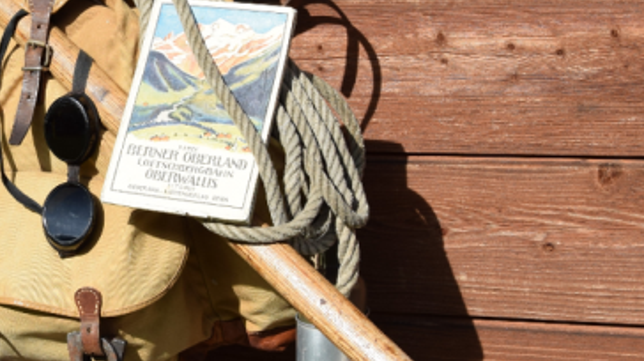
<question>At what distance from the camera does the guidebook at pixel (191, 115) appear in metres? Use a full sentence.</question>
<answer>From where the picture was taken, the guidebook at pixel (191, 115) is about 1.38 m away.</answer>
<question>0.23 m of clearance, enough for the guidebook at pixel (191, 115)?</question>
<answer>Yes.</answer>
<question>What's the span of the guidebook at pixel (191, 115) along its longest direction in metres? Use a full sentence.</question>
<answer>Measured along its longest side, the guidebook at pixel (191, 115) is about 0.20 m.</answer>
